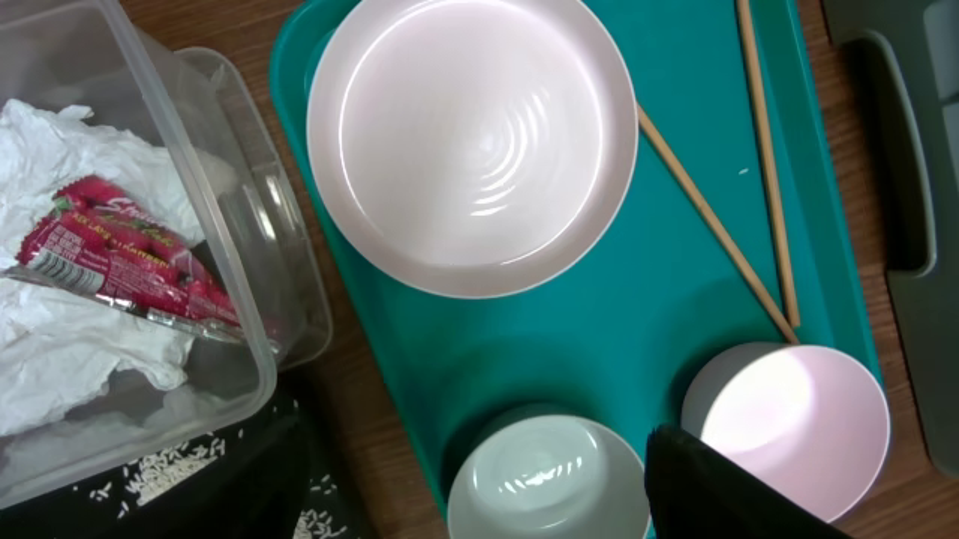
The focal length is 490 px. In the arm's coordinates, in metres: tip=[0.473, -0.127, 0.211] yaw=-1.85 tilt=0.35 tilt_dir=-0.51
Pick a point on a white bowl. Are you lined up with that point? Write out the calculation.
White bowl: pixel (784, 406)
Where the gripper would land: (451, 289)
Error right in the image ≈ 0.228 m
Error up in the image ≈ -0.083 m
Image right, in the arm's axes = (cos(yaw), sin(yaw)) = (cos(-1.85), sin(-1.85)) = (-0.276, -0.961)
Image up, in the arm's axes = (-sin(yaw), cos(yaw)) = (0.961, -0.276)
Move = error right × image right + error up × image up = 0.228 × (-0.276, -0.961) + (-0.083) × (0.961, -0.276) = (-0.143, -0.196) m
Goal = tip + move = (0.473, -0.127) + (-0.143, -0.196) = (0.330, -0.323) m
Distance to move = √((-0.143)² + (-0.196)²) = 0.243 m
Lined up (within 0.02 m)? 0.243 ≥ 0.02, so no
